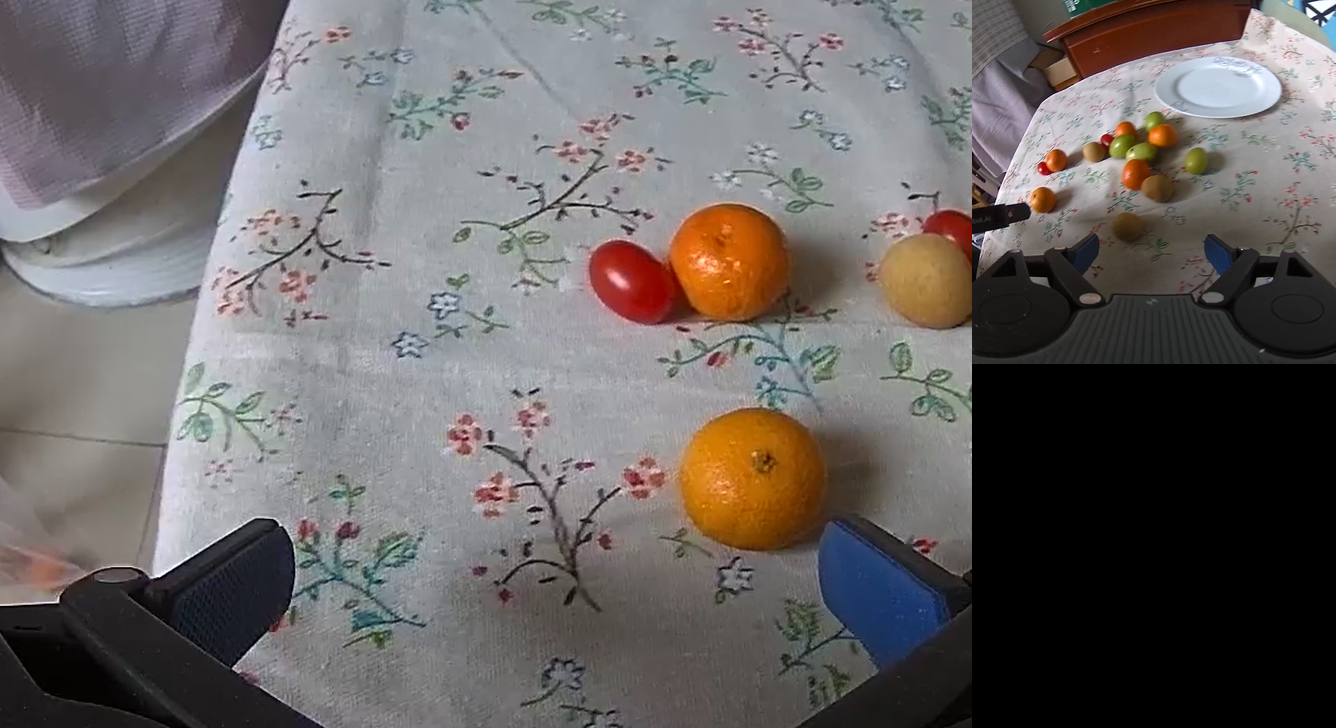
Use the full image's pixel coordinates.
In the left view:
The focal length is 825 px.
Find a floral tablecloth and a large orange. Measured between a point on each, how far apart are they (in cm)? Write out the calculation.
Floral tablecloth: at (561, 94), depth ≈ 29.4 cm
Large orange: at (754, 481), depth ≈ 17.5 cm
Difference across the image ≈ 12.7 cm
Depth difference = 29.4 − 17.5 = 11.9 cm
Total distance = √(difference across the image² + depth difference²) = √(12.7² + 11.9²) = 17.4 cm
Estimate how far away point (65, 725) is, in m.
0.057
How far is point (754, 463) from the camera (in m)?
0.177
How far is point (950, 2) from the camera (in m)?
0.356
